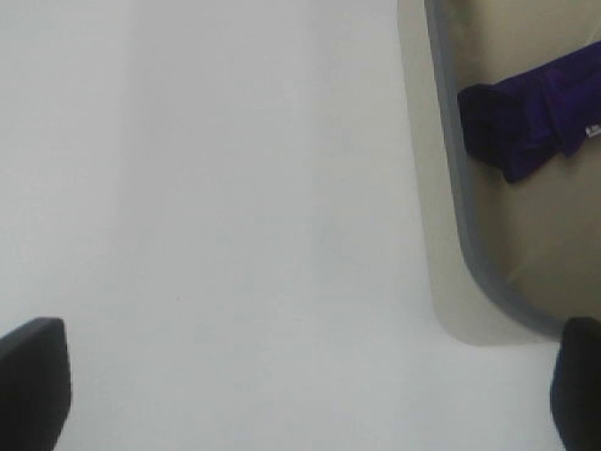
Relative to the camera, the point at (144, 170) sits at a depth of 49 centimetres.
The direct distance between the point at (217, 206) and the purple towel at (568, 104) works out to 27 centimetres.
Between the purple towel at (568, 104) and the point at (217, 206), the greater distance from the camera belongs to the point at (217, 206).
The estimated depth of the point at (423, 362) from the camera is 44 centimetres.
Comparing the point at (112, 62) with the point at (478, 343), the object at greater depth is the point at (112, 62).
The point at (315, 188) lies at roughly 48 centimetres from the camera.
